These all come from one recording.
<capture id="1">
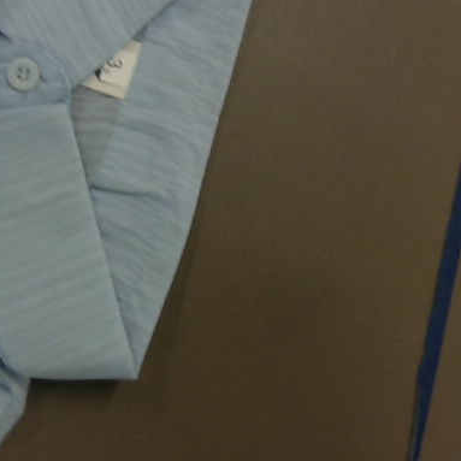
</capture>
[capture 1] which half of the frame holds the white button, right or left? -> Left
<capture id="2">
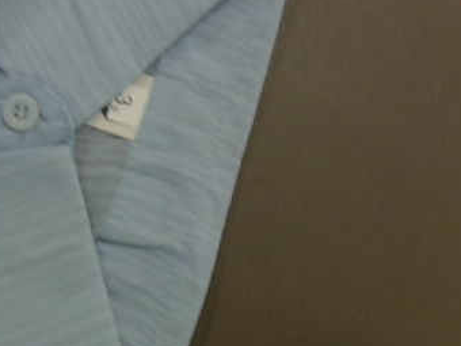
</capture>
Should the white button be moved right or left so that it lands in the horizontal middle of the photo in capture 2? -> Right
